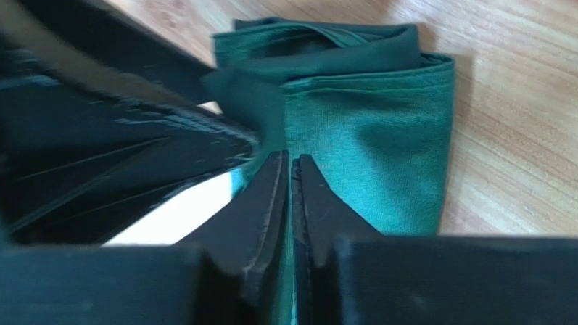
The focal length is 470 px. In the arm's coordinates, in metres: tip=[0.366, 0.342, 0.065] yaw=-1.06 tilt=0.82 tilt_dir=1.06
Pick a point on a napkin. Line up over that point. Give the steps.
Napkin: at (377, 121)
Spot straight below the gripper: (324, 142)
Offset right in the image ~ 0.017 m
Offset up in the image ~ 0.009 m
Image right, in the arm's axes = (cos(yaw), sin(yaw)) = (cos(-1.06), sin(-1.06)) = (0.489, -0.872)
Image up, in the arm's axes = (-sin(yaw), cos(yaw)) = (0.872, 0.489)
Move = offset right * image right + offset up * image up = 0.017 * (0.489, -0.872) + 0.009 * (0.872, 0.489) = (0.016, -0.010) m
Goal = tip + move = (0.366, 0.342) + (0.016, -0.010) = (0.382, 0.332) m
Length of the move = sqrt(0.016**2 + (-0.010)**2) = 0.019 m
Lined up already (within 0.02 m)? 0.019 < 0.02, so yes
